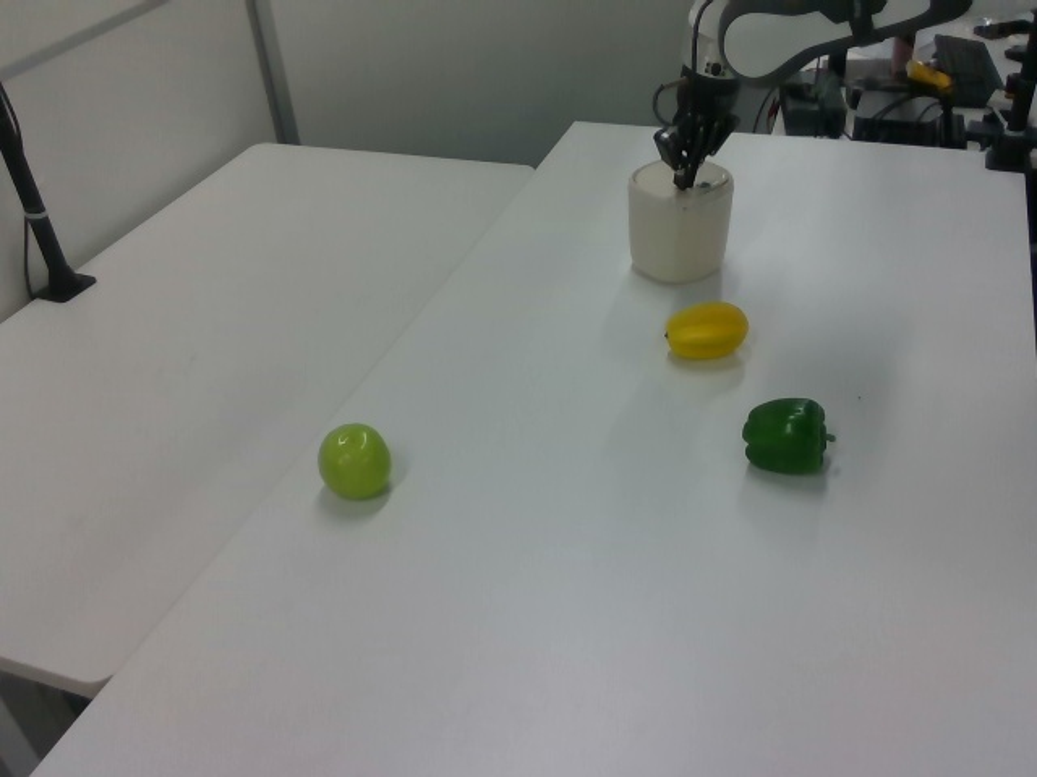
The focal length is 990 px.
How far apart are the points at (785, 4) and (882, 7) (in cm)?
9.7
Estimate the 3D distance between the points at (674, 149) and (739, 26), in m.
0.248
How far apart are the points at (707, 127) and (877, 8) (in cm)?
33.7
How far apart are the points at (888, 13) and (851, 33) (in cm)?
3.9
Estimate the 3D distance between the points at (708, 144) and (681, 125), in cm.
6.5
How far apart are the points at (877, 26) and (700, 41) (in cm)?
24.4
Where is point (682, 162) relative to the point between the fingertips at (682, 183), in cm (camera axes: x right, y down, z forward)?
-0.9, -1.6, -5.5
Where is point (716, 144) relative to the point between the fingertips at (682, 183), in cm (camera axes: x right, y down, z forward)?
3.9, -4.4, -3.7
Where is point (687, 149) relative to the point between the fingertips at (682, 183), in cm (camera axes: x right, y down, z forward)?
-0.4, -3.1, -6.3
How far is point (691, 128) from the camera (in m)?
1.253
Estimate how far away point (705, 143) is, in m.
1.289
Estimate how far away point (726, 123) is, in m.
1.296
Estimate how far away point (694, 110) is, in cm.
122.5
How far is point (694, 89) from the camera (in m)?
1.207
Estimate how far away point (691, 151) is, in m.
1.279
